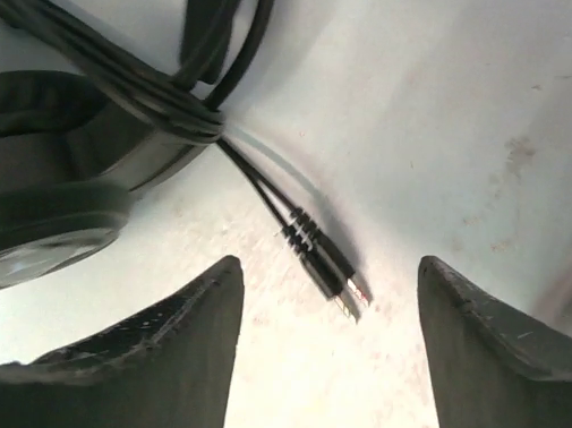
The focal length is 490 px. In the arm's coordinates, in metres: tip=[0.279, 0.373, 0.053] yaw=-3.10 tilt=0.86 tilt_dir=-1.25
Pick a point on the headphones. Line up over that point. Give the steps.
Headphones: at (1, 163)
Spot straight below the gripper: (367, 246)
Offset right in the picture ≈ -0.092 m
Offset up in the picture ≈ 0.033 m
Picture right, in the arm's axes = (cos(yaw), sin(yaw)) = (cos(-3.10), sin(-3.10)) = (-0.999, -0.042)
Picture up, in the arm's axes = (-sin(yaw), cos(yaw)) = (0.042, -0.999)
Move = offset right × picture right + offset up × picture up = -0.092 × (-0.999, -0.042) + 0.033 × (0.042, -0.999) = (0.093, -0.029) m
New position = tip + move = (0.279, 0.373) + (0.093, -0.029) = (0.372, 0.344) m
Distance to move = √(0.093² + (-0.029)²) = 0.097 m
Lined up already (within 0.02 m)? 0.097 ≥ 0.02, so no
